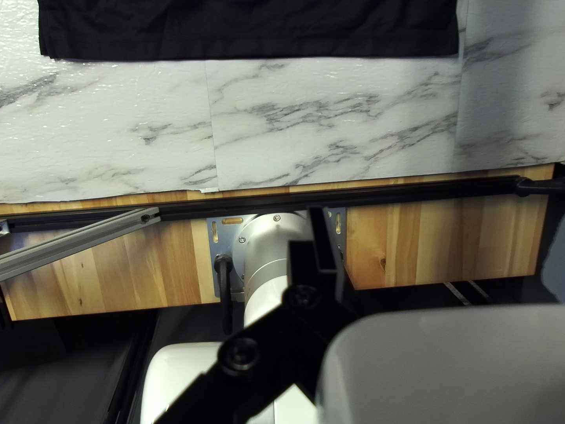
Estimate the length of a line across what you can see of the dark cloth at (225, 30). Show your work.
Real span ≈ 47.1 cm
Edges: (39, 30), (457, 30)
Span in pixels = 457 − 39 = 418 px
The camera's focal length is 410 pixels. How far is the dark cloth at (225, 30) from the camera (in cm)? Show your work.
Distance from the camera = focal length × real span / span in pixels = 410 × 47.1 / 418 = 46.2 cm
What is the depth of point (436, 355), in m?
0.071
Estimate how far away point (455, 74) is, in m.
0.501
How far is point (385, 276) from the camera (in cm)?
59.9
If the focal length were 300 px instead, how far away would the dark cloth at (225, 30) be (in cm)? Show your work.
Distance from the camera = focal length × real span / span in pixels = 300 × 47.1 / 418 = 33.8 cm
